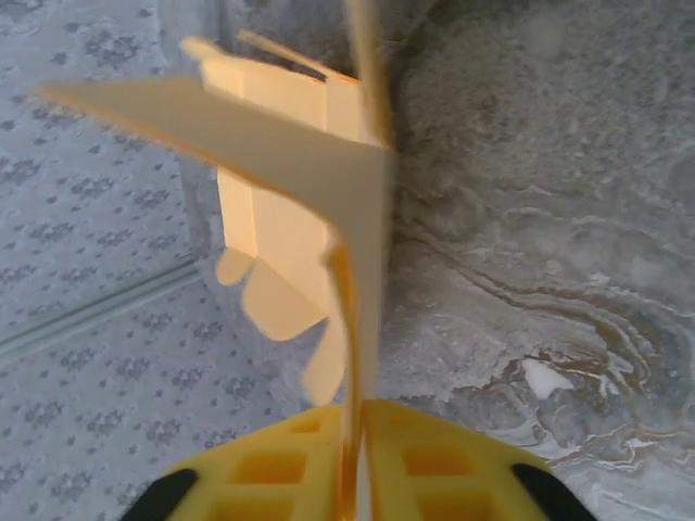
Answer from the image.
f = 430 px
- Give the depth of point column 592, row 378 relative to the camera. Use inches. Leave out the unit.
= 6.0
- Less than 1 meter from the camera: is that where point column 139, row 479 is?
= yes
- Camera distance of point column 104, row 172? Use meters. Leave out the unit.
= 0.521
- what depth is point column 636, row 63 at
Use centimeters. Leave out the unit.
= 10.3
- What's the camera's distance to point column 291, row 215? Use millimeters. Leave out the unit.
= 278
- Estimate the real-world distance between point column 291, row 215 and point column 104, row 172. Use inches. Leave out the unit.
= 14.5
